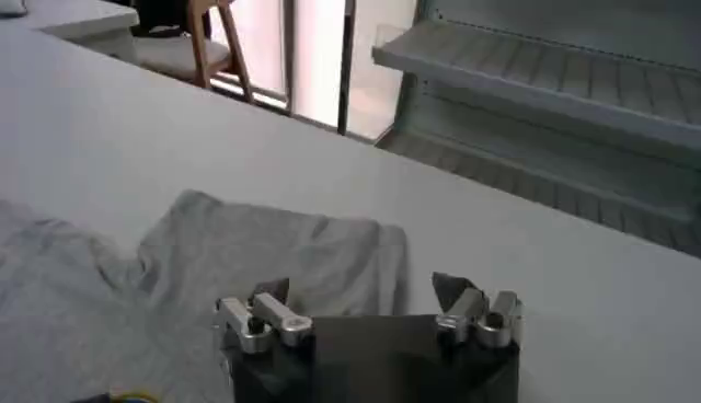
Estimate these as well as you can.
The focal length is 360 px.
I need the actual distance from the shirt sleeve at (285, 257) to the point at (67, 110), not the on-screen one. Answer in centimeters. Digits only. -> 32.5
What's the z-distance of the shirt sleeve at (285, 257) from the camera in centimeters? Digits only. -> 25.1
Depth-wise, which is further back, the point at (67, 110) or the point at (188, 294)? -> point at (67, 110)
Say whether the point at (650, 320) is located less than 9.5cm from the camera that shot this. -> no
Between the point at (108, 332) and the point at (52, 206), which is at greater depth? -> point at (52, 206)
Find the depth of the point at (348, 29). Answer in centimeters. Digits only. -> 76.2
In three-dimensional space, how far apart are the point at (650, 320) and the point at (188, 294) in centimeters? Digits only. -> 29.7
